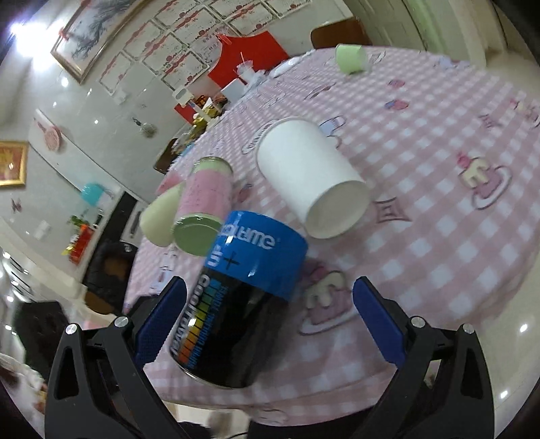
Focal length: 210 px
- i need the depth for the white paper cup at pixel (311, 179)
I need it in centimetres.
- I'd estimate 12.7 centimetres.
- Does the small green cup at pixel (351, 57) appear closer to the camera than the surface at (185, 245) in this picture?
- No.
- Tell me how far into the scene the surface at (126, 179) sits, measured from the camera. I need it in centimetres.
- Roughly 133.0 centimetres from the viewpoint.
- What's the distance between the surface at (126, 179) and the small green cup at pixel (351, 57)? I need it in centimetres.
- 164.5 centimetres
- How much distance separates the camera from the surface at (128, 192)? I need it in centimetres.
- Roughly 136.5 centimetres.
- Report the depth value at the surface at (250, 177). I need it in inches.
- It's 11.7 inches away.
